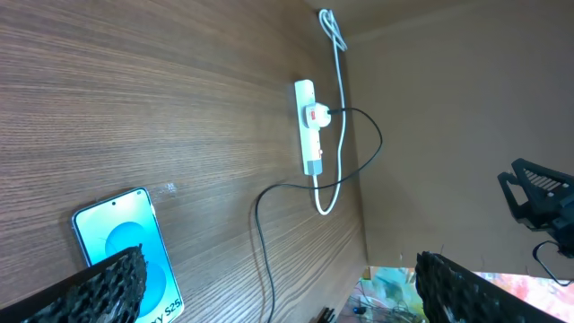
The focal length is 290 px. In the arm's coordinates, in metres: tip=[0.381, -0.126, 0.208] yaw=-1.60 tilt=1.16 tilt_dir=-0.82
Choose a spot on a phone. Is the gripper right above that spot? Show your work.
Phone: at (114, 224)
Spot straight below the gripper: (22, 244)
Error right in the picture ≈ 0.061 m
Error up in the picture ≈ 0.016 m
Picture right, in the arm's axes = (cos(yaw), sin(yaw)) = (cos(-1.60), sin(-1.60)) = (-0.029, -1.000)
Picture up, in the arm's axes = (-sin(yaw), cos(yaw)) = (1.000, -0.029)
Move = error right × picture right + error up × picture up = 0.061 × (-0.029, -1.000) + 0.016 × (1.000, -0.029) = (0.014, -0.061) m
Goal = tip + move = (0.381, -0.126) + (0.014, -0.061) = (0.395, -0.187) m
Length of the move = √(0.014² + (-0.061)²) = 0.063 m
Lined up (within 0.02 m)? 0.063 ≥ 0.02, so no
